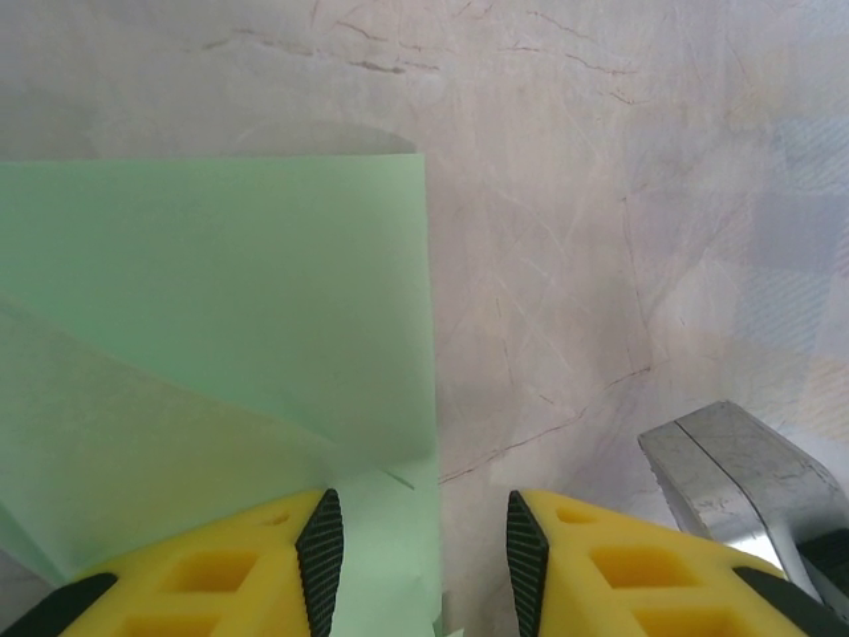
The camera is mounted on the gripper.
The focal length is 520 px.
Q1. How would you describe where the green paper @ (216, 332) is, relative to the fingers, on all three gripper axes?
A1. left: 30 mm, up: 38 mm, back: 1 mm

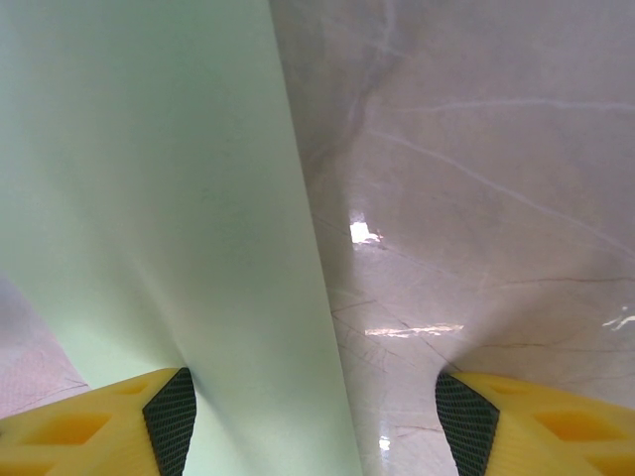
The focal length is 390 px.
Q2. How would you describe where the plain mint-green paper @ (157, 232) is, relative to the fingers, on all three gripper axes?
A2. left: 32 mm, up: 40 mm, forward: 1 mm

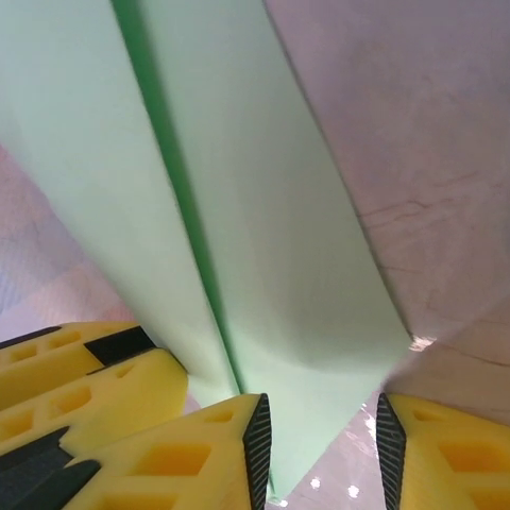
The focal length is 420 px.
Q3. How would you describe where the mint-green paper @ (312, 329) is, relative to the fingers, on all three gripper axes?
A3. left: 2 mm, up: 18 mm, forward: 7 mm

